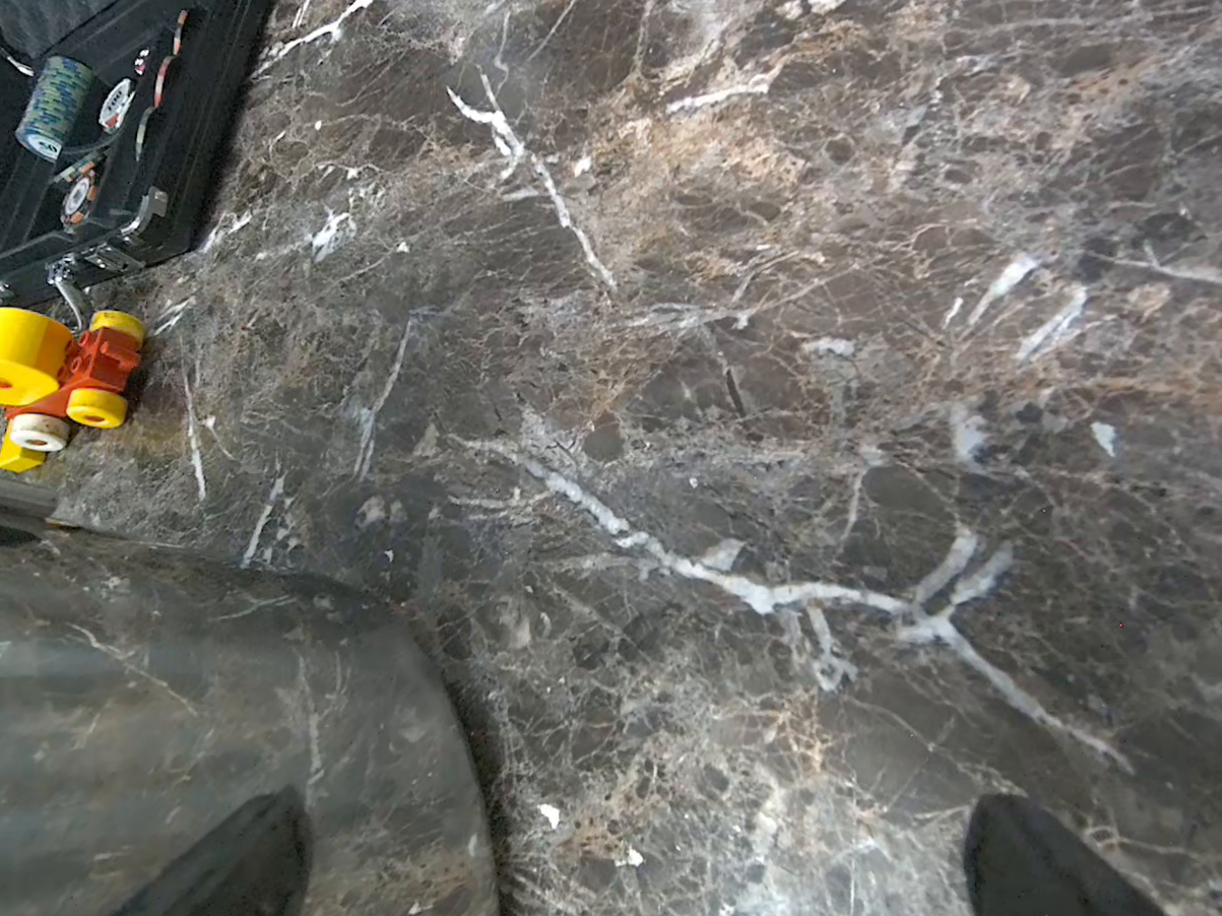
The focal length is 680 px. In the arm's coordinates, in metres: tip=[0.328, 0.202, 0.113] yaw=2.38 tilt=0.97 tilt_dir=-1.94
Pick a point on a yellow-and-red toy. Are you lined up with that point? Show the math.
Yellow-and-red toy: pixel (24, 362)
Spot straight below the gripper: (822, 787)
Gap right in the image ≈ -0.398 m
Gap up in the image ≈ 0.187 m
Image right, in the arm's axes = (cos(yaw), sin(yaw)) = (cos(2.38), sin(2.38)) = (-0.724, 0.690)
Image up, in the arm's axes = (-sin(yaw), cos(yaw)) = (-0.690, -0.724)
Move = gap right × image right + gap up × image up = -0.398 × (-0.724, 0.690) + 0.187 × (-0.690, -0.724) = (0.159, -0.410) m
New position = tip + move = (0.328, 0.202) + (0.159, -0.410) = (0.487, -0.208) m
Distance to move = √(0.159² + (-0.410)²) = 0.440 m
Lined up (within 0.02 m)? 0.440 ≥ 0.02, so no
